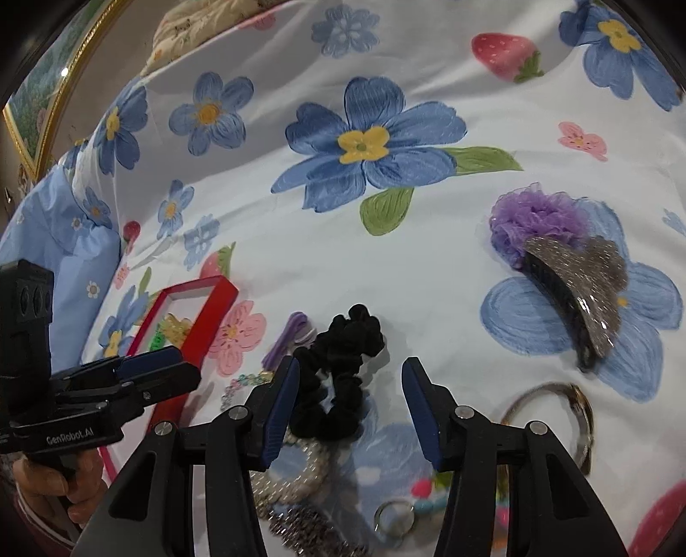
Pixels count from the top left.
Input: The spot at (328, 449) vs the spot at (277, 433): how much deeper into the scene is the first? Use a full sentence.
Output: Behind the spot at (277, 433), at a greater camera distance, sits the spot at (328, 449), by 61 mm.
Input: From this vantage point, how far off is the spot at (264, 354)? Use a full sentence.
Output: The spot at (264, 354) lies at roughly 207 mm from the camera.
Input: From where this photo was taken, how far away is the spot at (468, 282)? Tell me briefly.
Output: The depth of the spot at (468, 282) is 171 mm.
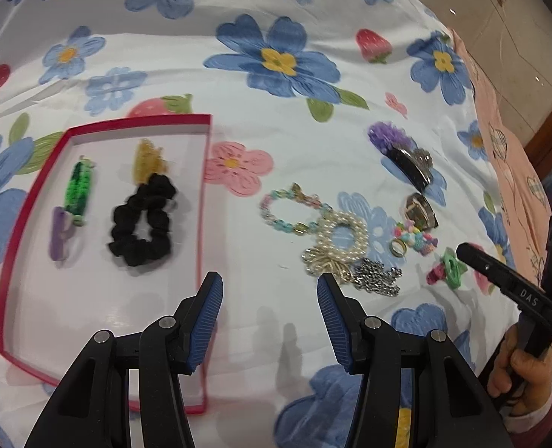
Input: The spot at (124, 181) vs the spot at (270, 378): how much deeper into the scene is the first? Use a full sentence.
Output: Behind the spot at (270, 378), at a greater camera distance, sits the spot at (124, 181), by 64 mm.
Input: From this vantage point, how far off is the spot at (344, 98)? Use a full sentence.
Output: The spot at (344, 98) lies at roughly 403 mm from the camera.
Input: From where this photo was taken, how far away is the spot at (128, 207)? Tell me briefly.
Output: The depth of the spot at (128, 207) is 172 mm.
